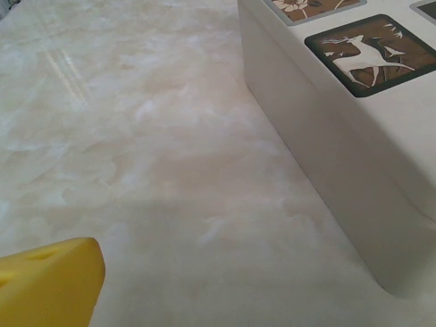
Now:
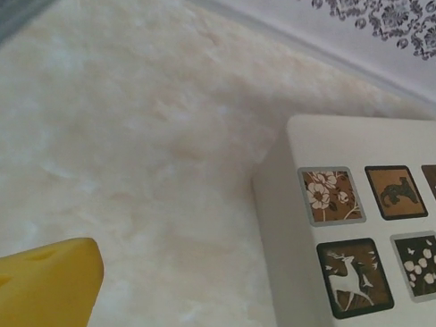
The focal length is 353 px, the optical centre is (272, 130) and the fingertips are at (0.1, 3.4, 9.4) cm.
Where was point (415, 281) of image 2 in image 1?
out of view
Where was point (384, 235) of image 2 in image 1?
[400, 6]
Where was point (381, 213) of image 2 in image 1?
out of view
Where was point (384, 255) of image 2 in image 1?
[409, 23]
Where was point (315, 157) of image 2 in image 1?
out of view
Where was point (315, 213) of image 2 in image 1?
[291, 15]
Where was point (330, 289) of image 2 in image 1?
[339, 72]
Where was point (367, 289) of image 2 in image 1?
[398, 57]
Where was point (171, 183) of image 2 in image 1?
[153, 116]
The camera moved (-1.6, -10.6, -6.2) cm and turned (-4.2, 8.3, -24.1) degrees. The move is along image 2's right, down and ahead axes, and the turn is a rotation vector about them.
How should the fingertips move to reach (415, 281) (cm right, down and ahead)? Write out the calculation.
Match in image 1: out of view, so can't triangulate
Depth by eye ~ 20.5 cm
Right of the camera ~ 8.4 cm
Down from the camera ~ 8.9 cm
Offset = (right, down, depth) - fingertips = (8.4, 8.9, 20.5) - (0.1, 3.4, 9.4) = (8.3, 5.5, 11.1) cm
If I closed now, would that point be between the fingertips? no
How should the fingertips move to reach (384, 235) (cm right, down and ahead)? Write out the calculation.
Match in image 1: (400, 6)
Lens distortion: small
Without the rotation = (400, 6) rotated by (4.2, -8.3, 24.1) degrees = (391, 36)
Parallax in y = 36 - 235 = -199 px
Pixels from centre = 36 - 130 = -94 px
Depth = (focal length * move down - pixels from centre * move ahead) / parallax = (353 * (-10.6) - (-94) * (-6.2)) / (-199) = (-3741.8 - 582.8) / (-199) = -4324.6 / (-199) = 21.7 cm
Right of the camera = (x - centre x) * depth / focal length = (384 - 272) * 21.7 / 353 = 6.9 cm
Down from the camera = (y - centre y) * depth / focal length = (235 - 130) * 21.7 / 353 = 6.5 cm
Offset = (right, down, depth) - fingertips = (6.9, 6.5, 21.7) - (0.1, 3.4, 9.4) = (6.8, 3.1, 12.3) cm
If I closed now, would that point be between the fingertips? no
